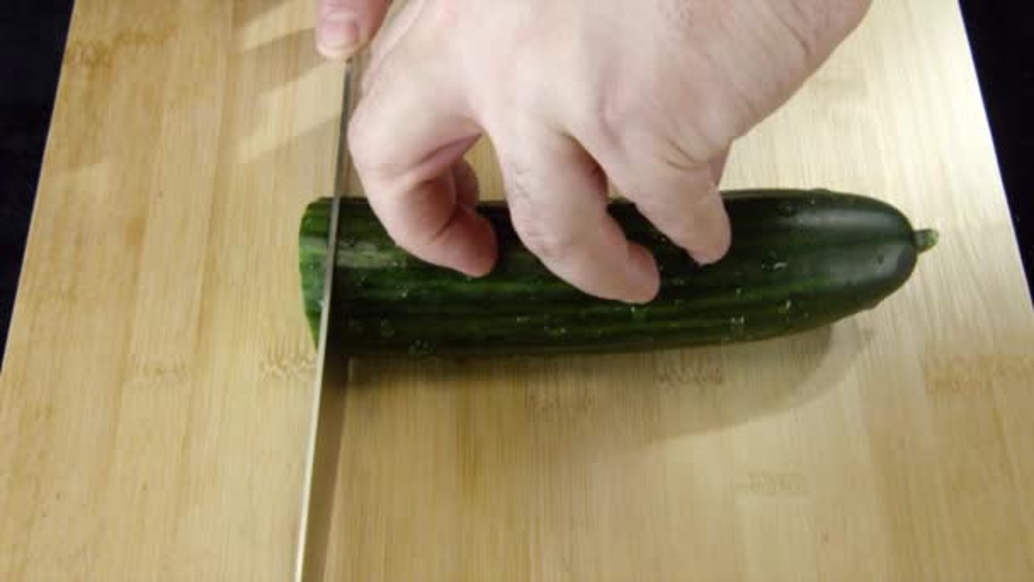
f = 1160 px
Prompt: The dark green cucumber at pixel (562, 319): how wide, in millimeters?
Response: 42 mm

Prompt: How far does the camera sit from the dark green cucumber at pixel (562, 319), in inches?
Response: 13.3 in

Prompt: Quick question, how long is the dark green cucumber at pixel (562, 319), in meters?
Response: 0.185 m

